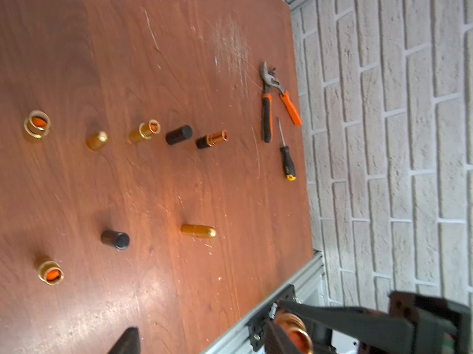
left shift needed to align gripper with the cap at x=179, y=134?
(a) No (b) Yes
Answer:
b
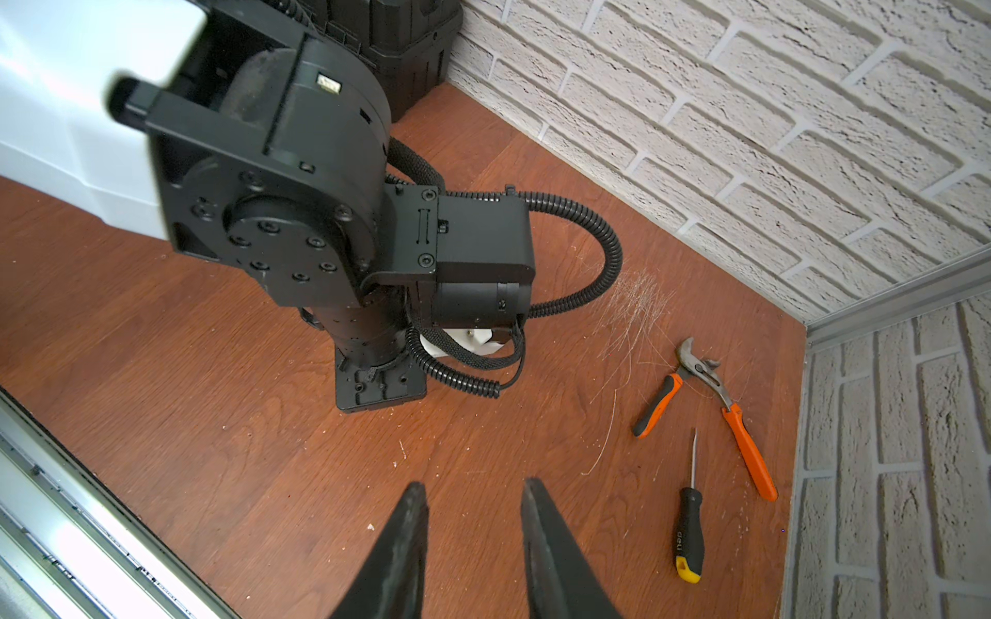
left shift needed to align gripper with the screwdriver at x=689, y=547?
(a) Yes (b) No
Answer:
b
